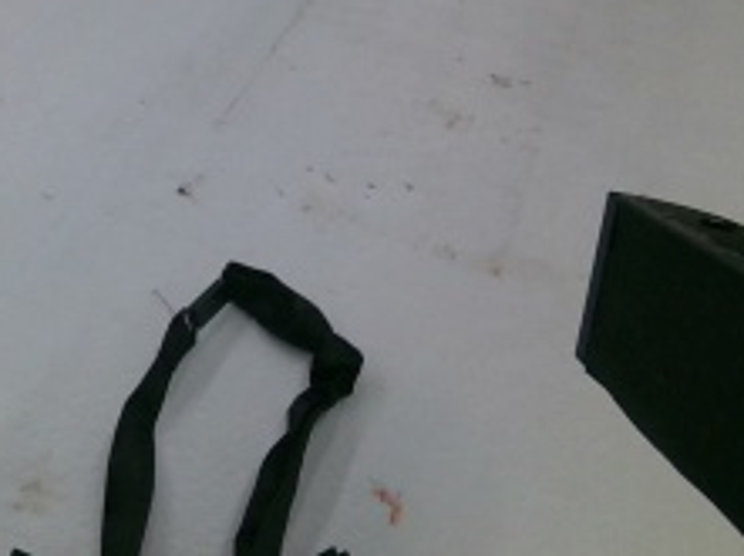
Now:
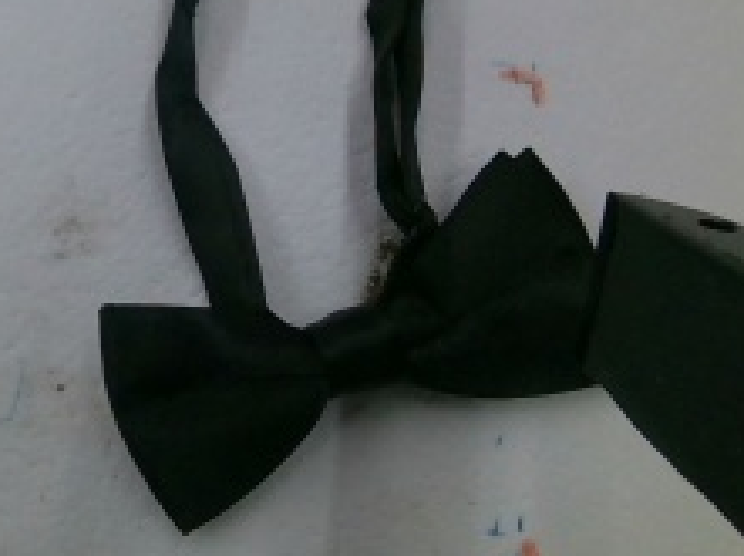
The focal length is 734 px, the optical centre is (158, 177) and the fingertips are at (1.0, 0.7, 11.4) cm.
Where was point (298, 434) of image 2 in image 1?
out of view
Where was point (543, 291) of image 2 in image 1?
out of view
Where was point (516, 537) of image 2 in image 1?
out of view
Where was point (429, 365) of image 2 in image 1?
out of view
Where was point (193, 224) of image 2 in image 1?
[108, 518]
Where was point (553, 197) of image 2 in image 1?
out of view
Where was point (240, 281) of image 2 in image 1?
out of view
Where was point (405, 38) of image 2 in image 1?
[302, 438]
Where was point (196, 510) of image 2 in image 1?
out of view
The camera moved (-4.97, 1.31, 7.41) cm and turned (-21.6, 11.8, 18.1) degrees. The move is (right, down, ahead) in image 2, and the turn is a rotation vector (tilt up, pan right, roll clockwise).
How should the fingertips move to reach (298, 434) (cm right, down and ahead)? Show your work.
In image 1: out of view, so can't triangulate
Depth by eye ≈ 14.0 cm
Right of the camera = (x - centre x) · depth / focal length = (298 - 158) · 14.0 / 734 = 2.7 cm
Down from the camera = (y - centre y) · depth / focal length = (434 - 177) · 14.0 / 734 = 4.9 cm
Offset = (right, down, depth) - fingertips = (2.7, 4.9, 14.0) - (1.0, 0.7, 11.4) = (1.7, 4.2, 2.6) cm
Between the fingers? no
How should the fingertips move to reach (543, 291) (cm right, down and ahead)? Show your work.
In image 1: out of view, so can't triangulate
Depth by eye ≈ 14.0 cm
Right of the camera = (x - centre x) · depth / focal length = (543 - 158) · 14.0 / 734 = 7.3 cm
Down from the camera = (y - centre y) · depth / focal length = (291 - 177) · 14.0 / 734 = 2.2 cm
Offset = (right, down, depth) - fingertips = (7.3, 2.2, 14.0) - (1.0, 0.7, 11.4) = (6.3, 1.5, 2.6) cm
Between the fingers? no
